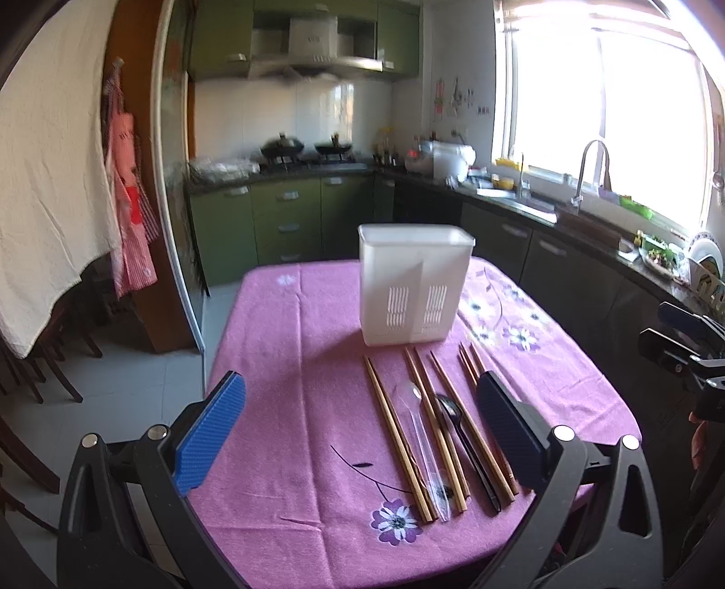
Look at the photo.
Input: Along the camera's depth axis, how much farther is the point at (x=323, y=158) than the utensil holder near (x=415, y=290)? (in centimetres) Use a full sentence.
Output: The difference in camera distance, the point at (x=323, y=158) minus the utensil holder near (x=415, y=290), is 162.5 cm.
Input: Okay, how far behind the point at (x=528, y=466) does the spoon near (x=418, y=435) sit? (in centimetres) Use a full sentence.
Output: The camera's distance to the spoon near (x=418, y=435) is greater than its distance to the point at (x=528, y=466) by 21.1 cm.
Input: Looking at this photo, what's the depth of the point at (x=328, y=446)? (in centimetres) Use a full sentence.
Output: The point at (x=328, y=446) sits 25.9 cm from the camera.
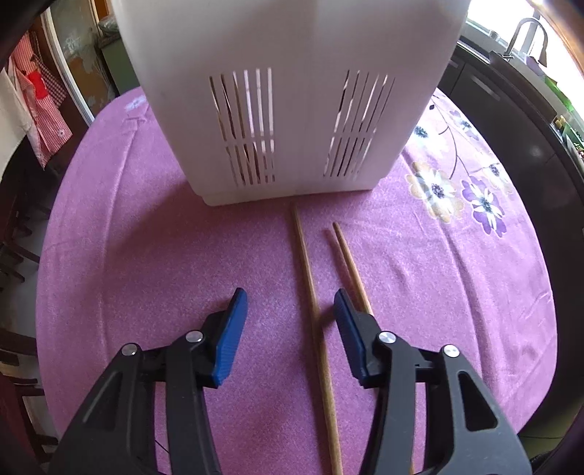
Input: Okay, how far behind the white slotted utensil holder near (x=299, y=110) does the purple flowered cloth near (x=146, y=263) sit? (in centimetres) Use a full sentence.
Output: The camera's distance to the purple flowered cloth near (x=146, y=263) is greater than its distance to the white slotted utensil holder near (x=299, y=110) by 4.6 cm.
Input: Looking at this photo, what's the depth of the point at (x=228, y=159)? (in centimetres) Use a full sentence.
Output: The point at (x=228, y=159) sits 10.9 cm from the camera.
